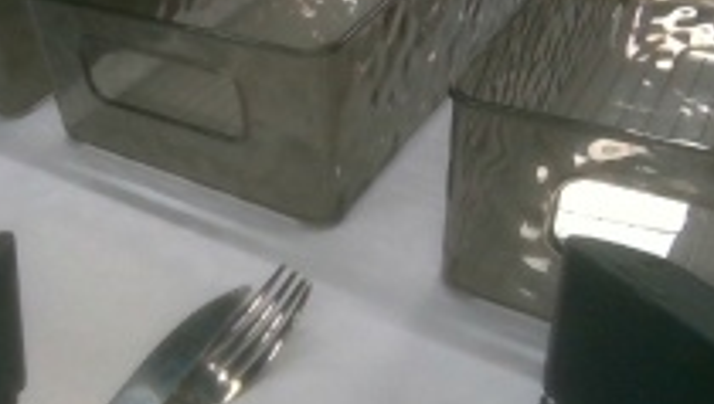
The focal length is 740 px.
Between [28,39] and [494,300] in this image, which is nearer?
[494,300]

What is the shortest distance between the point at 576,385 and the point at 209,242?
0.205 metres

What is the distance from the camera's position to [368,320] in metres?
0.254

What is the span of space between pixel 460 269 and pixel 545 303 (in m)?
0.028

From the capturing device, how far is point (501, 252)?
0.801ft

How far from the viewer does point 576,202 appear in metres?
0.225

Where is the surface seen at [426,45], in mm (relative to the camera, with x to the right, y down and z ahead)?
(27, -64, 317)

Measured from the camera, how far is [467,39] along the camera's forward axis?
363 mm

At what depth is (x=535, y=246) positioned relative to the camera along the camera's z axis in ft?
0.775

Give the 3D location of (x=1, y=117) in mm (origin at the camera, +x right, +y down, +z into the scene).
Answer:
(-182, -45, 357)

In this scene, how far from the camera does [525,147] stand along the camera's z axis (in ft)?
0.712

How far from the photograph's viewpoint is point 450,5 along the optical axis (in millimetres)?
327

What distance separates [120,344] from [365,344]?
3.25 inches

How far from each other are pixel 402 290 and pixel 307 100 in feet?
0.243

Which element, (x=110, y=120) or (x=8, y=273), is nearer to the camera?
(x=8, y=273)

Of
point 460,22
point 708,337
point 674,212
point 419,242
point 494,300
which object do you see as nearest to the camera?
point 708,337

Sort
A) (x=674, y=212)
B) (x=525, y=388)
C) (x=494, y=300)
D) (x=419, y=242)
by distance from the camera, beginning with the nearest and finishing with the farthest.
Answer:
(x=674, y=212)
(x=525, y=388)
(x=494, y=300)
(x=419, y=242)

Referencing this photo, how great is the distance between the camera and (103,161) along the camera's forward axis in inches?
12.87

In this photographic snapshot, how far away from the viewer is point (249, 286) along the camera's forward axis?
0.263 m

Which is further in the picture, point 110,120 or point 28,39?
point 28,39

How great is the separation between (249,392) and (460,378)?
65mm

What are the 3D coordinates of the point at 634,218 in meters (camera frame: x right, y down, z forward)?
(0.073, 0.005, 0.218)

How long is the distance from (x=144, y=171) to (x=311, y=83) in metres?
0.110
